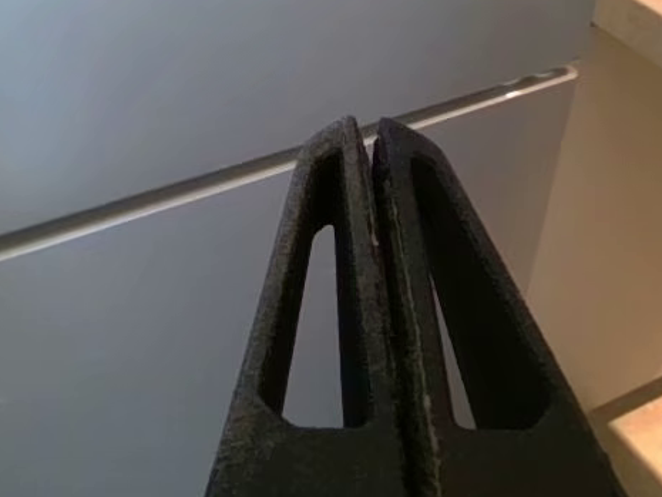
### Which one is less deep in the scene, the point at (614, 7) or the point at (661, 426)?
the point at (614, 7)

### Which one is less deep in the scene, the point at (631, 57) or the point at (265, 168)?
the point at (265, 168)

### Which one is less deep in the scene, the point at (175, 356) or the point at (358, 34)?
the point at (358, 34)

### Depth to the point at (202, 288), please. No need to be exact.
approximately 0.68m

